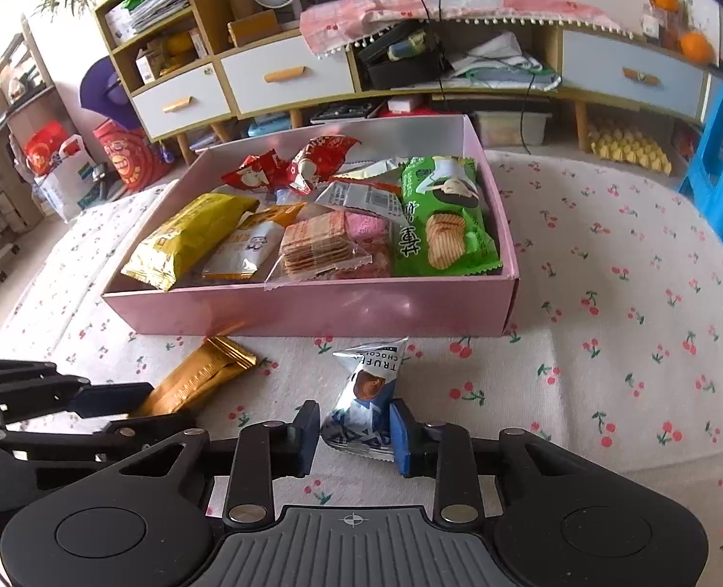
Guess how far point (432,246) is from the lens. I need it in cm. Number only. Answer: 18.0
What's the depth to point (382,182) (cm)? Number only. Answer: 23.5
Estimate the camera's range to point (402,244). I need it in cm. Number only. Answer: 18.4
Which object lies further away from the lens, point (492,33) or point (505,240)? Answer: point (492,33)
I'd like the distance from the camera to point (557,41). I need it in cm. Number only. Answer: 61.1
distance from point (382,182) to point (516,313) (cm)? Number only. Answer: 12.1
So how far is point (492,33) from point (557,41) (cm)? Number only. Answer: 17.2
